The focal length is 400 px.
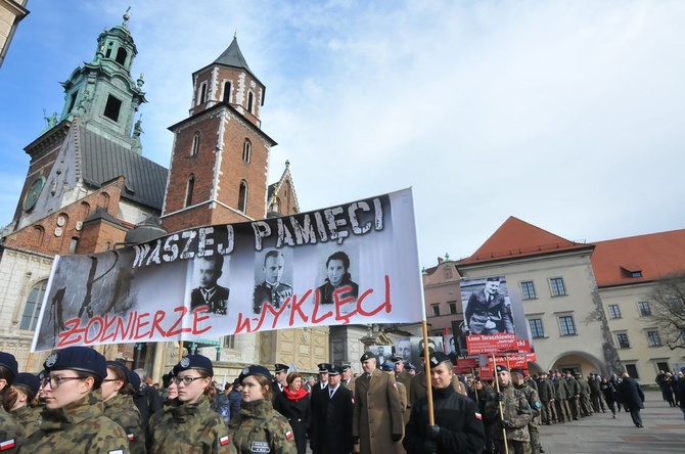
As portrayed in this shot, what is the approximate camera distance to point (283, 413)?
21.6 ft

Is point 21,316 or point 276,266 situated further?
point 21,316

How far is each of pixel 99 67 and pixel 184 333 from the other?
4846 cm

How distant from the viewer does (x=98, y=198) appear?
2536 centimetres

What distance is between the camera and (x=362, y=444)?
225 inches

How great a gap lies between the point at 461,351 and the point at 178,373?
92.5ft

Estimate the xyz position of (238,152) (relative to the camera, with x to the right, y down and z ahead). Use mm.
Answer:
(-6959, -4971, 26812)

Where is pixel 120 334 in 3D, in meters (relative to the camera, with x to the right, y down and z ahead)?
(-3.99, 1.94, 7.18)

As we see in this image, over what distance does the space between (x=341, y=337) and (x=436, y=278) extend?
25.4 m

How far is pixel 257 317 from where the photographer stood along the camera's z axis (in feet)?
20.7

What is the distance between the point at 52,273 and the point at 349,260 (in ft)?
22.1

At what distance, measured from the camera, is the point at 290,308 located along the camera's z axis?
602cm

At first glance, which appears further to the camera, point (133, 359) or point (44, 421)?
point (133, 359)

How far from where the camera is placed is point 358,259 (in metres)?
5.71

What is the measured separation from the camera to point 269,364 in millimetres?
22688

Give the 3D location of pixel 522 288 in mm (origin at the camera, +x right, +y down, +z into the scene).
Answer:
(15838, 5429, 35094)

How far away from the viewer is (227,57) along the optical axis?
1192 inches

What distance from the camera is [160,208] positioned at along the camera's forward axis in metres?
30.7

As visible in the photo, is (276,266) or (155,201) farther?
(155,201)

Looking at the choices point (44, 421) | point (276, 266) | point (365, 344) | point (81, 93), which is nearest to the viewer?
point (44, 421)

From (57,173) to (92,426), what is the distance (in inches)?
1392

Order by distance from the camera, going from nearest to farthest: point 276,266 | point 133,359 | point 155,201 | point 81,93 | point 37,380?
point 37,380
point 276,266
point 133,359
point 155,201
point 81,93

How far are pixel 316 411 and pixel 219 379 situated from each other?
1331 centimetres
